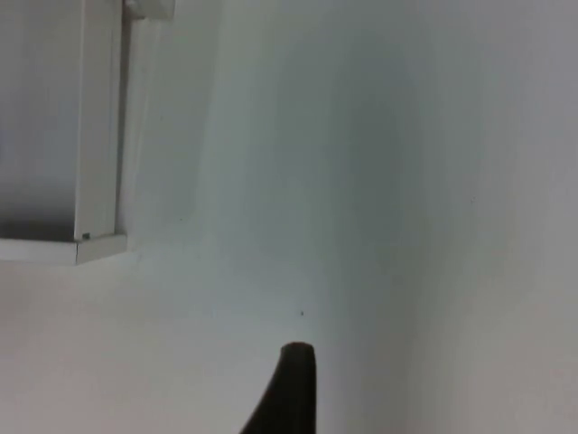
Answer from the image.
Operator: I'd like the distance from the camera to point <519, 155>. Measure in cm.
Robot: 35.8
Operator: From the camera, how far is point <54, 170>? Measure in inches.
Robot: 14.7
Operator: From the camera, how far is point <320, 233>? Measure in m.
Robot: 0.360
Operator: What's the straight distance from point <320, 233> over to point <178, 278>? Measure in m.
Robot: 0.098
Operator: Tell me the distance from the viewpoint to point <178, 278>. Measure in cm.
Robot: 36.2
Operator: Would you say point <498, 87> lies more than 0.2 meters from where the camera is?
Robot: yes
